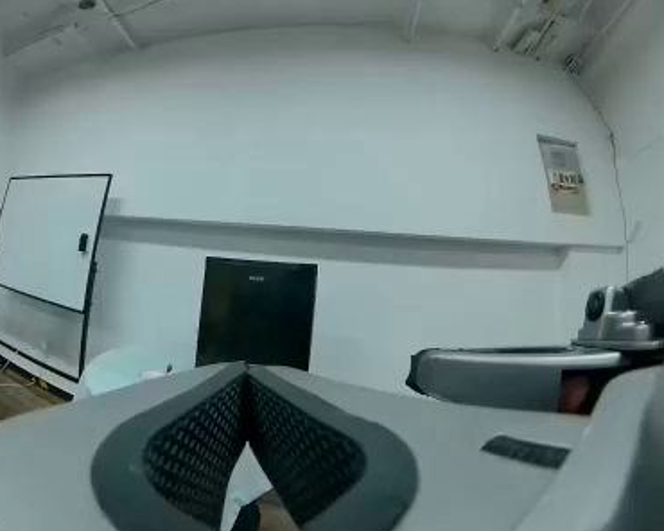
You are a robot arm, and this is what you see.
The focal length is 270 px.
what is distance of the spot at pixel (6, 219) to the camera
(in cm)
107.7 cm
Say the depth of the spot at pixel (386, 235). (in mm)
1608 mm
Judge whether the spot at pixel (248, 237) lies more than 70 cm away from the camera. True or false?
True
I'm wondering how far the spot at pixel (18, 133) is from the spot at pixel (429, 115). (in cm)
360.3 cm
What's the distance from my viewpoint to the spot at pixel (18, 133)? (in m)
1.271 m
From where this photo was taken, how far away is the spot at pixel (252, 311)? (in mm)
911 mm
